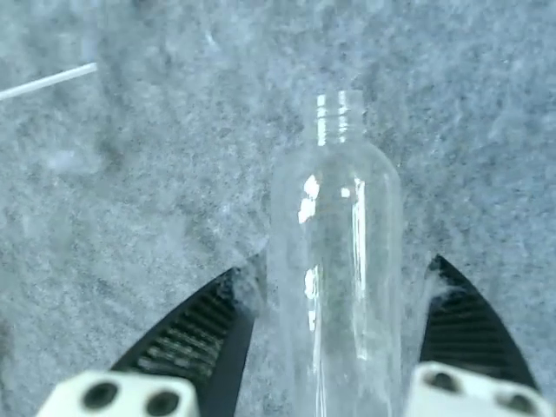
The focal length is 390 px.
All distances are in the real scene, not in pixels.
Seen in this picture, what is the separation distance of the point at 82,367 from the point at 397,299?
0.531 feet

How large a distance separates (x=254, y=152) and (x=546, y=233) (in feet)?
0.35

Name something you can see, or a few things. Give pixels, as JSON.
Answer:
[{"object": "clear bottle", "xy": [335, 200]}]

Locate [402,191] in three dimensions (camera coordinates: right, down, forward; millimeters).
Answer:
(46, -6, 143)

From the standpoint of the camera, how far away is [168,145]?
0.15 meters

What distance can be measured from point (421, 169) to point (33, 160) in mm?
158

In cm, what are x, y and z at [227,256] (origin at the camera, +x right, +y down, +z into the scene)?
(-2.1, 2.0, 16.6)

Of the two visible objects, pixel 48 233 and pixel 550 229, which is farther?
pixel 48 233

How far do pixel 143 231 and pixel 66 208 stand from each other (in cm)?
3.6

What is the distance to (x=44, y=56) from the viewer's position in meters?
0.15

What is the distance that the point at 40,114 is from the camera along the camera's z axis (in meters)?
0.16

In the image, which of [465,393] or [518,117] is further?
[518,117]

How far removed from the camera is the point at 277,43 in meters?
0.14

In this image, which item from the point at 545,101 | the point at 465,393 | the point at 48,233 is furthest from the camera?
the point at 48,233

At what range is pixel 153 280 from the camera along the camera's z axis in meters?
0.18

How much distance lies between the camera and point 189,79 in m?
0.14

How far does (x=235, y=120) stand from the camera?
0.480 ft

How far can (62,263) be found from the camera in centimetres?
18.2
